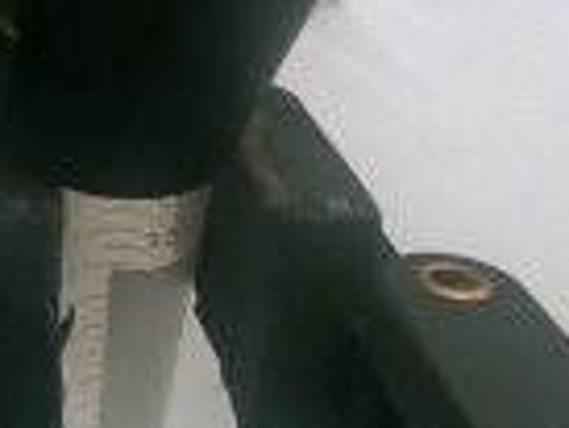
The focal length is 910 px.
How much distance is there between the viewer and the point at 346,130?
26.8 centimetres

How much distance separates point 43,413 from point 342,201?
3.3 cm

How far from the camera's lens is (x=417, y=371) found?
0.072 meters

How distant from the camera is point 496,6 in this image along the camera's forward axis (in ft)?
1.053

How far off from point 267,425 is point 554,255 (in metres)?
0.168

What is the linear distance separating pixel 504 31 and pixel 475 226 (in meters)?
0.092

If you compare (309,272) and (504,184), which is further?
(504,184)

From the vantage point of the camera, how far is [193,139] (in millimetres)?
92

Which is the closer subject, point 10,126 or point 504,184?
point 10,126

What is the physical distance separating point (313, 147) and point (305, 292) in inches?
0.62

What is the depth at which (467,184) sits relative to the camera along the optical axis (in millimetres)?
258

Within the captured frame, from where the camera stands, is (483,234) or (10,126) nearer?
(10,126)

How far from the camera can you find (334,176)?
85 millimetres

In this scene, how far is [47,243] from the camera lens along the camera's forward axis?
0.246 ft

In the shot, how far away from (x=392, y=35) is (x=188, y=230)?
225 millimetres

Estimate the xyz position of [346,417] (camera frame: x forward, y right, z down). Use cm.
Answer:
(8.9, 0.5, 1.9)

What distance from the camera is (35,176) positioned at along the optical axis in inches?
3.55

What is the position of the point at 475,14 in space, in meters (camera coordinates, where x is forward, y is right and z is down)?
(0.317, 0.061, -0.066)

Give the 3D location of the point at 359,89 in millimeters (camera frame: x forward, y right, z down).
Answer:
(282, 21, -38)

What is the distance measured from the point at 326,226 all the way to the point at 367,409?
0.056 ft

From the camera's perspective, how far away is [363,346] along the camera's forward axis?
0.275 feet
